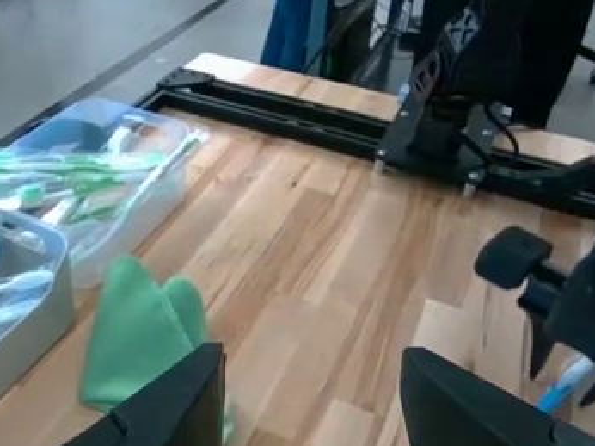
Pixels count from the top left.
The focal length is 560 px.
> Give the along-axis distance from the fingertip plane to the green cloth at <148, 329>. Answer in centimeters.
It's 32.2 cm.
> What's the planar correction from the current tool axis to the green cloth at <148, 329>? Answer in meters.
Move 0.104 m left and 0.139 m down.
